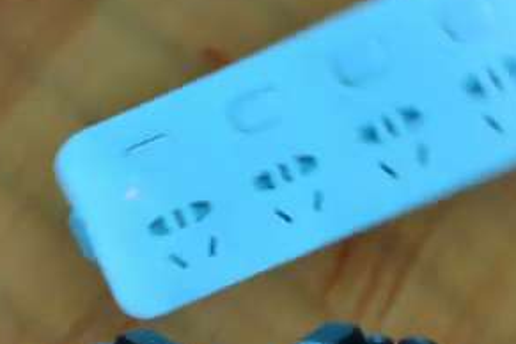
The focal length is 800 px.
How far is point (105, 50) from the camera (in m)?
0.314
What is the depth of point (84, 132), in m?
0.288
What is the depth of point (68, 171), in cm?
28.7
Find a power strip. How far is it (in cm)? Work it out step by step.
Pixel: (465, 75)
Edge pixels: (304, 31), (388, 218)
Size in the image = √((388 − 304)² + (218 − 31)²) = 205 px
True size ≈ 7.6 cm
Depth = focal length × true size / size in the image = 800 × 7.6 / 205 = 29.7 cm
